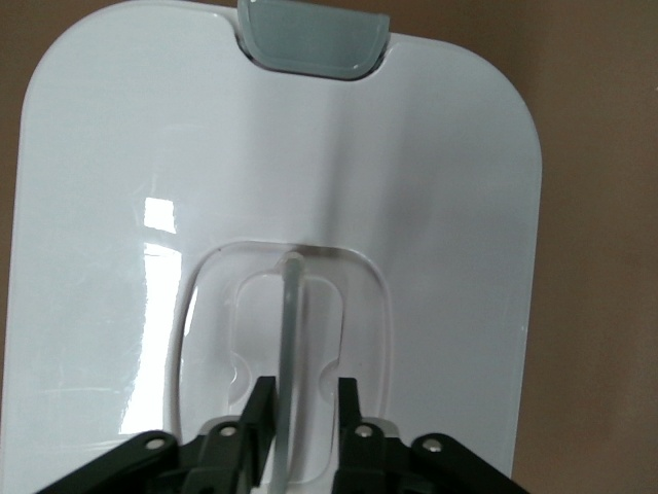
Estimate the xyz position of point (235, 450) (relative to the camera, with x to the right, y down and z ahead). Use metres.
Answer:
(-0.026, 0.054, 0.108)

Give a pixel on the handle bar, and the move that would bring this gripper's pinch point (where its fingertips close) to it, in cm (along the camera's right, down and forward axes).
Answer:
[292,319], offset (-0.8, -3.2, 1.5)

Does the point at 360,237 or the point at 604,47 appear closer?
the point at 360,237

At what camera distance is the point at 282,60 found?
177 millimetres

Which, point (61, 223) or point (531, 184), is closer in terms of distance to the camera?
point (61, 223)

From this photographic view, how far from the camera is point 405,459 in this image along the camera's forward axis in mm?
111

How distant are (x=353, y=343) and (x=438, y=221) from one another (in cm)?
7.1

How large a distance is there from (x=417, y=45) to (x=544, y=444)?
1.184ft

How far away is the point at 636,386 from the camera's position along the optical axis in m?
0.372

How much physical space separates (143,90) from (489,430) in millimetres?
223

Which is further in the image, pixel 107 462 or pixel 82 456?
pixel 82 456

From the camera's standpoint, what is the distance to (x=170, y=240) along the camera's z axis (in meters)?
0.178

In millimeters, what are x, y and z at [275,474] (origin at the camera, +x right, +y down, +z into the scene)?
(-24, 95, 169)

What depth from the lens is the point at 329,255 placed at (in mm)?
186

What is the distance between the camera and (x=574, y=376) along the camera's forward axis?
363 millimetres

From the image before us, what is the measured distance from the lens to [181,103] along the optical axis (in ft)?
0.575

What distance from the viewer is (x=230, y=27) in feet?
0.575

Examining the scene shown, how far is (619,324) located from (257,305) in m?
0.355
